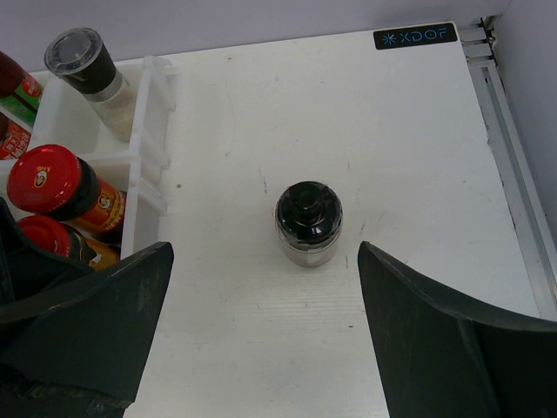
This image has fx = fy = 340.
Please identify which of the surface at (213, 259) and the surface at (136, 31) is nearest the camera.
The surface at (213, 259).
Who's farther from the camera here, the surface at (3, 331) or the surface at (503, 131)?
The surface at (503, 131).
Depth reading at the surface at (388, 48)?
Approximately 471 millimeters.
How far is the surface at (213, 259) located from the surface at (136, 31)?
Approximately 338 millimeters.
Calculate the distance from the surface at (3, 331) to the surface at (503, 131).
Approximately 516 millimeters.
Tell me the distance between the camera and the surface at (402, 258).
Approximately 378 millimeters.
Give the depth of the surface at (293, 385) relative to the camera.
Approximately 349 millimeters.
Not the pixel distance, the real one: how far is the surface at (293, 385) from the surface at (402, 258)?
Approximately 179 millimeters.
